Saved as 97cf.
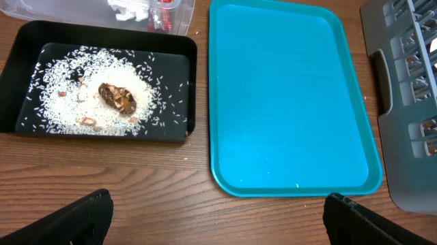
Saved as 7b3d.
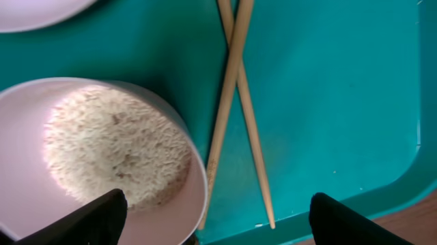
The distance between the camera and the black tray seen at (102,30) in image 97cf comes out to 14.1 in.
